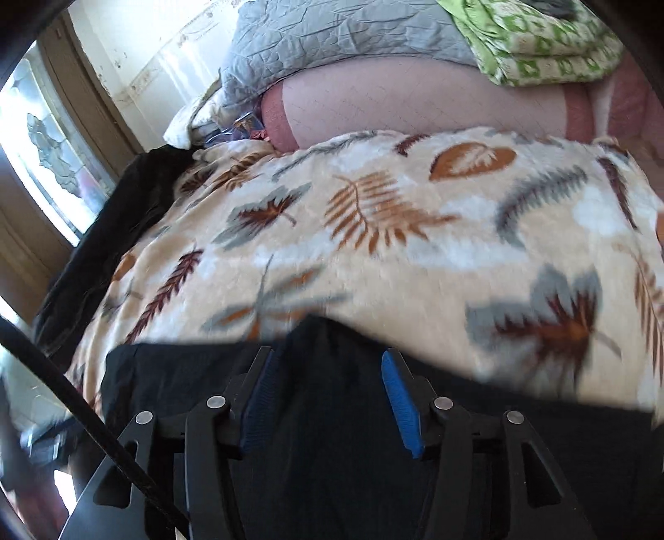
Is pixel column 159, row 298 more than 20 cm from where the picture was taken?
yes

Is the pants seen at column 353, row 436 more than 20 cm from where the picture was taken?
no

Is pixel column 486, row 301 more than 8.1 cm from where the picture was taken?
yes

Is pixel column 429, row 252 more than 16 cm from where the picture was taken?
yes

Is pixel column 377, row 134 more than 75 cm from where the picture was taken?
no

